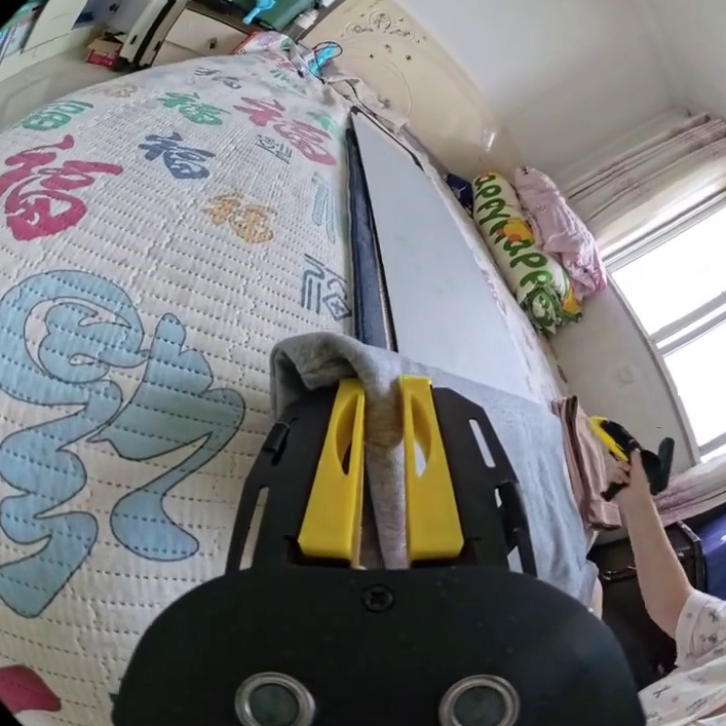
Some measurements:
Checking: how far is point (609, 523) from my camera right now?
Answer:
Around 889 millimeters
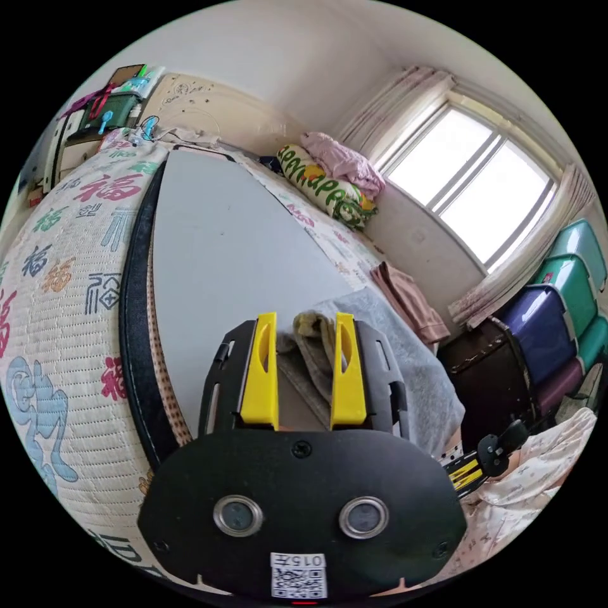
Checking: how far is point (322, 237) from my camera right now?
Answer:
Around 1058 millimeters
